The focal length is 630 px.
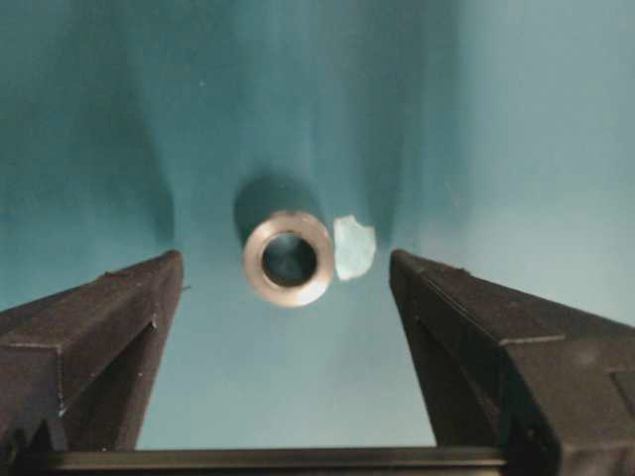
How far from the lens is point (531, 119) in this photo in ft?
0.57

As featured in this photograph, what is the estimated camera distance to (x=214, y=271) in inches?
7.15

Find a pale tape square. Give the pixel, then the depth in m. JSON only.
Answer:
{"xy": [354, 247], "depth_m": 0.180}

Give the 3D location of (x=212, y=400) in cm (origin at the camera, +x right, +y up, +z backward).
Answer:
(-2.8, -5.0, -19.0)

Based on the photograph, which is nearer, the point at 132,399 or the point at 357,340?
the point at 132,399

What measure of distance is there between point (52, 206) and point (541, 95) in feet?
0.46

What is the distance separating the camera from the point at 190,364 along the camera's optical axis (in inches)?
7.39

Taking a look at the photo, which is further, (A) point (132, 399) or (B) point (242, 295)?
(B) point (242, 295)

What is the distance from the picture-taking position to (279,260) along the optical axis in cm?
18.0

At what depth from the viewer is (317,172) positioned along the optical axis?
0.577 feet

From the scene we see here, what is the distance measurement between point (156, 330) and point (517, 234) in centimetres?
10.3

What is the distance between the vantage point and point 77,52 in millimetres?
170

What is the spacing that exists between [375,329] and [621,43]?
104 mm

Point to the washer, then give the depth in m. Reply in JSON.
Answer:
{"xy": [289, 258], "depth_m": 0.179}

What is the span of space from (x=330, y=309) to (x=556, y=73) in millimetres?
91

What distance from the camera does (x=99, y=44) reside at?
0.554 feet

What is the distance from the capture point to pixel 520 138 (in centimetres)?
17.5

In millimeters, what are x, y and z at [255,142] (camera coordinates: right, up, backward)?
(-14, 25, -174)
